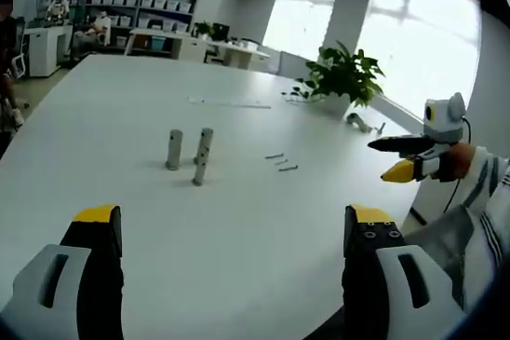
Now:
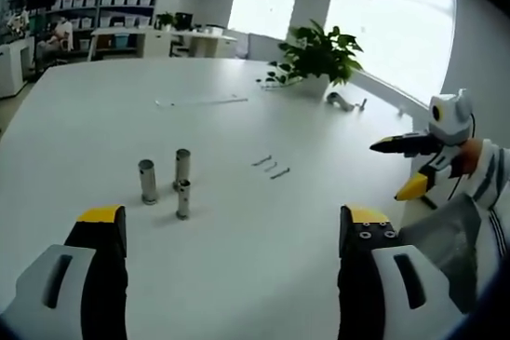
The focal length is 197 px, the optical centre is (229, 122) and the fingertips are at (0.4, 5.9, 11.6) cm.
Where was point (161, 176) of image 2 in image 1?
[185, 152]
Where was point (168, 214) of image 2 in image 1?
[186, 180]
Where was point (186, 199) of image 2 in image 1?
[204, 168]
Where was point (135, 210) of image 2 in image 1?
[157, 174]
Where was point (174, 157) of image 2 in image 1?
[199, 135]
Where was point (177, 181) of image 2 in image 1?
[198, 154]
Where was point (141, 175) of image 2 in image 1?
[171, 141]
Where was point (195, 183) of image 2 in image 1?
[212, 162]
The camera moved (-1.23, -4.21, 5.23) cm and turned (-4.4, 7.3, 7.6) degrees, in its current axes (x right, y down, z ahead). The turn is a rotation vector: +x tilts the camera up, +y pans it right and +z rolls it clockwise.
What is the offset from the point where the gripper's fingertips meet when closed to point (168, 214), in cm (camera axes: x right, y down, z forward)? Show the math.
Same point in image 1: (186, 180)
Lens distortion: too large to triangulate
Estimated depth ≈ 23.0 cm
Right of the camera ≈ -8.0 cm
Down from the camera ≈ 12.1 cm
Offset = (right, down, depth) - fingertips = (-8.0, 12.1, 23.0) - (0.4, 5.9, 11.6) = (-8.4, 6.2, 11.4) cm
Between the fingers? no
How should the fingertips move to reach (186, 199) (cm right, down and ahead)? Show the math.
Same point in image 1: (204, 168)
Lens distortion: too large to triangulate
Estimated depth ≈ 21.2 cm
Right of the camera ≈ -5.0 cm
Down from the camera ≈ 8.9 cm
Offset = (right, down, depth) - fingertips = (-5.0, 8.9, 21.2) - (0.4, 5.9, 11.6) = (-5.4, 3.0, 9.6) cm
Between the fingers? no
